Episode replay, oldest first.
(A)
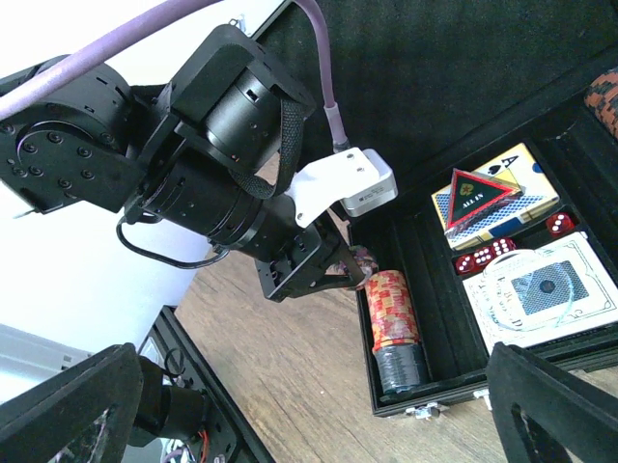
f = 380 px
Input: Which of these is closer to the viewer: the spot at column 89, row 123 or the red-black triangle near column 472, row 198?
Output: spot at column 89, row 123
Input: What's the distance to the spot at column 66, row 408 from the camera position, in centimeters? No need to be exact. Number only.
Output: 7
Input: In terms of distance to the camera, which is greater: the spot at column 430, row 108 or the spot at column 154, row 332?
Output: spot at column 154, row 332
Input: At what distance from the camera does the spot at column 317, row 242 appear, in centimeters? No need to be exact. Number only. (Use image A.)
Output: 27
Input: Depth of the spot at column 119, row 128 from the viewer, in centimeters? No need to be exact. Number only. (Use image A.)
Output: 20
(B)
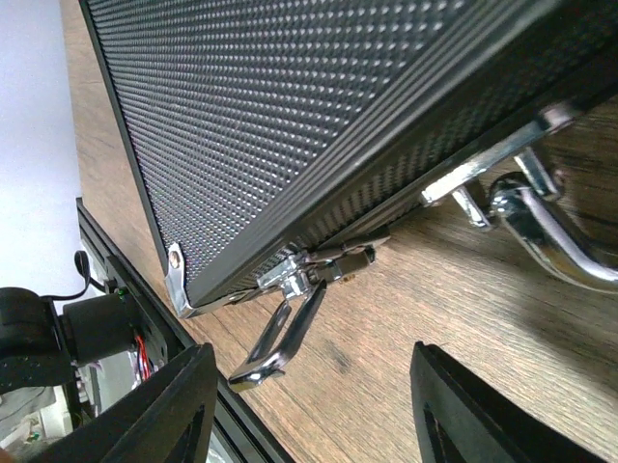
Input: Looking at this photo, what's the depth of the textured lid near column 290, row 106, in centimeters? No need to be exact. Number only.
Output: 7
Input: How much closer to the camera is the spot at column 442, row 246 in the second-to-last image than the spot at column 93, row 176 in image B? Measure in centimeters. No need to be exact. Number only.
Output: 12
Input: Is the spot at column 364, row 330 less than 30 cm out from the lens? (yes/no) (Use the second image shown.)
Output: yes
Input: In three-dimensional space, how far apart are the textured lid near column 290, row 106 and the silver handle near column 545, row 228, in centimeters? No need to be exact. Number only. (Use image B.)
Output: 6
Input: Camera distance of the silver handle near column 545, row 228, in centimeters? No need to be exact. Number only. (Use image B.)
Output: 8
